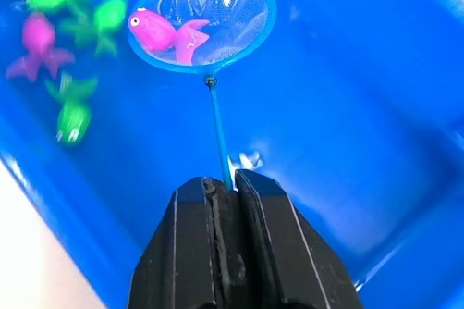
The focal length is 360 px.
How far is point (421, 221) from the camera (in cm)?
18.0
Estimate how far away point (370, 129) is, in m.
0.195
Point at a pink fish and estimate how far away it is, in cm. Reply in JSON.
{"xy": [155, 33], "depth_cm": 18.0}
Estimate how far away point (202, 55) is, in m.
0.175
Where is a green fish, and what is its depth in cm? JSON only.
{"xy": [75, 115], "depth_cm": 18.6}
